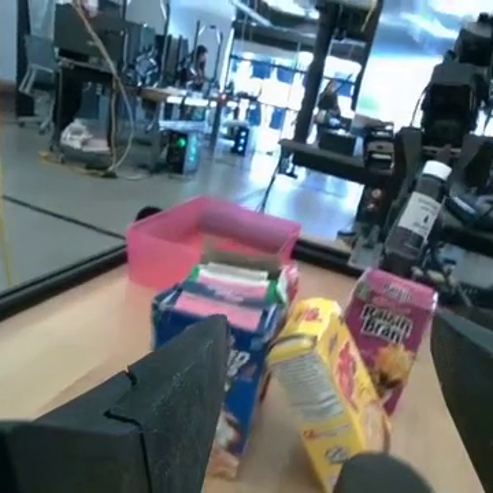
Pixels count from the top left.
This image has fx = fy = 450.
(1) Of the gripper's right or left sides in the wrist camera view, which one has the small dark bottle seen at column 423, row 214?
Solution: right
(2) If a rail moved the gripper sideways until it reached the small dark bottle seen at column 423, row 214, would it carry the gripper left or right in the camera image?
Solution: right
